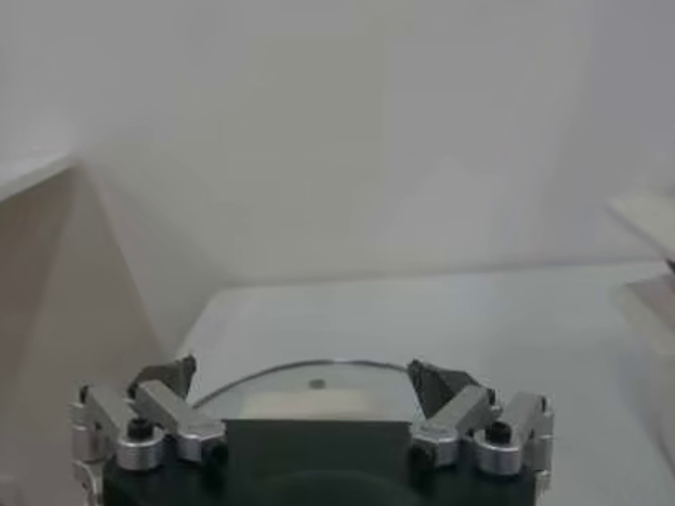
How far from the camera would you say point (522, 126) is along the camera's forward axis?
62.1 centimetres

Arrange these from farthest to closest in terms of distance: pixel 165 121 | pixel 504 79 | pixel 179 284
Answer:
pixel 179 284 → pixel 165 121 → pixel 504 79

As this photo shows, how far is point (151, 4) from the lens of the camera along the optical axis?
61.3 centimetres

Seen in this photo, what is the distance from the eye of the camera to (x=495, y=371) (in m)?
0.492

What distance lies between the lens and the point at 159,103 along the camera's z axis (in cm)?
65.1

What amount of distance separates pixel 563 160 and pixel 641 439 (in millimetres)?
328

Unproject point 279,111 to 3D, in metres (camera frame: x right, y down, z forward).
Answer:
(-0.070, -0.168, 0.640)

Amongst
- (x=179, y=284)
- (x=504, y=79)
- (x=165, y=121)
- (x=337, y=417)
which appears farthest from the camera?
(x=179, y=284)

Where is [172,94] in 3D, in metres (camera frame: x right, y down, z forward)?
(-0.203, -0.194, 0.646)

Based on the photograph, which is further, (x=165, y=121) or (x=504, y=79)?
(x=165, y=121)

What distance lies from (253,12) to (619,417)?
20.85 inches

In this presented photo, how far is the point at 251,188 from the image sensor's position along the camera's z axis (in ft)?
2.221

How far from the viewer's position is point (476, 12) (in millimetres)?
588

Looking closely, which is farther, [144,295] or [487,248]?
[144,295]

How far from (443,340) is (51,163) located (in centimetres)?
50.4

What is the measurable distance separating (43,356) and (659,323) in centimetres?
82.1

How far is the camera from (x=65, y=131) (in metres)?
0.676

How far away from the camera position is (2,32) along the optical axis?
2.100 feet

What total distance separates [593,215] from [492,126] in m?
0.154

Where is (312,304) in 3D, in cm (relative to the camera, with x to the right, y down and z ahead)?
(-3.1, 6.1, 65.1)

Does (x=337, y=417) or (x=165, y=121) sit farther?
(x=165, y=121)

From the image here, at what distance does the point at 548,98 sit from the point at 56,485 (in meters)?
0.969

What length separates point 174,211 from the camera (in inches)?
27.55
